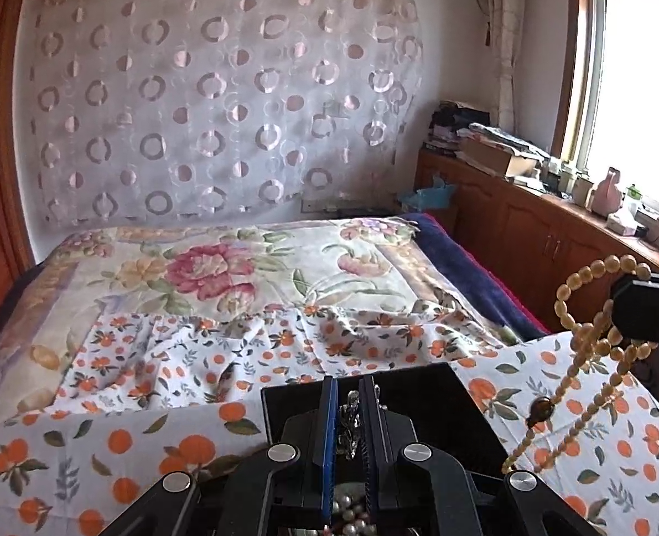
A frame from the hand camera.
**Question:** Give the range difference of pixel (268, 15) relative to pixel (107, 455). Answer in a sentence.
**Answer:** The distance from the camera to pixel (268, 15) exceeds that to pixel (107, 455) by 1.25 metres.

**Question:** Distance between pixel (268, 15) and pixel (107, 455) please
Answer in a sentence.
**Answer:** Between pixel (268, 15) and pixel (107, 455), the distance is 1.95 metres.

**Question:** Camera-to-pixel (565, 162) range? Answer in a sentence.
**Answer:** Measured from the camera, pixel (565, 162) is 1.44 metres away.

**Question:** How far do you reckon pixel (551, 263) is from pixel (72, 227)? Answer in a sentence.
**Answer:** From pixel (551, 263) to pixel (72, 227) it is 2.49 metres.

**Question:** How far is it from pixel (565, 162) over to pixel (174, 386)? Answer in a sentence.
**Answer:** distance from pixel (565, 162) to pixel (174, 386) is roughly 1.94 metres

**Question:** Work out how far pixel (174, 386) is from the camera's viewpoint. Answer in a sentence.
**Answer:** The distance from the camera to pixel (174, 386) is 0.51 metres.

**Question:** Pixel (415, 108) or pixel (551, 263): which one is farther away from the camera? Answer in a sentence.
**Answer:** Between pixel (415, 108) and pixel (551, 263), the object deeper in the scene is pixel (415, 108).

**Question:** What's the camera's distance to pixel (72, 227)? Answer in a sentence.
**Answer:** Pixel (72, 227) sits 1.57 metres from the camera.

